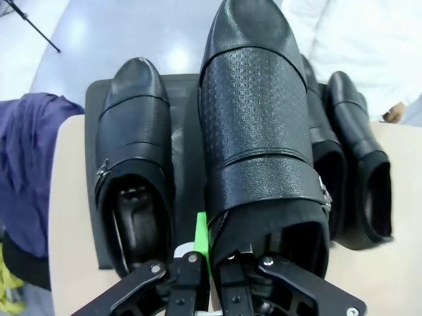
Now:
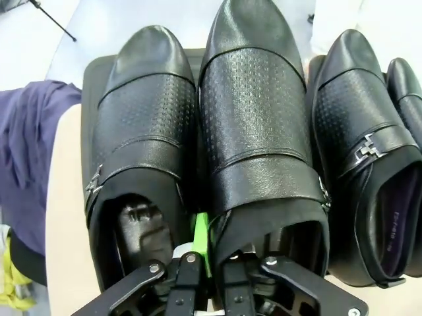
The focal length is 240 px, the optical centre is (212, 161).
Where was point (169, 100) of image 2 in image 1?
[151, 115]
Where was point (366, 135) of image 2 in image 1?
hidden
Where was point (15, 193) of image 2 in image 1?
[9, 197]
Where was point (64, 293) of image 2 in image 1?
[65, 273]
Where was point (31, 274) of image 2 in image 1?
[23, 275]
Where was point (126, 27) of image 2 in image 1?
[108, 39]
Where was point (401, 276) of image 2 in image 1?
[333, 242]
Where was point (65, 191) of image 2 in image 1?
[66, 187]
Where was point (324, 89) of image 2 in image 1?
hidden
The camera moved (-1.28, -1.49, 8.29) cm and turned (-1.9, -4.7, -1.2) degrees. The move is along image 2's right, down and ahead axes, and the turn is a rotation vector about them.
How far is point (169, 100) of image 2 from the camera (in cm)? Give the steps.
Match in image 1: (151, 115)
Lens distortion: small
Corrected for the turn = (151, 115) rotated by (1.9, 4.7, 1.2) degrees = (172, 106)
Shift in y = 106 - 100 = 6 px, too small to triangulate
Estimated depth ≈ 16.1 cm
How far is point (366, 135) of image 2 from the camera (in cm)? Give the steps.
Match in image 1: hidden, so can't triangulate
Estimated depth ≈ 16.6 cm
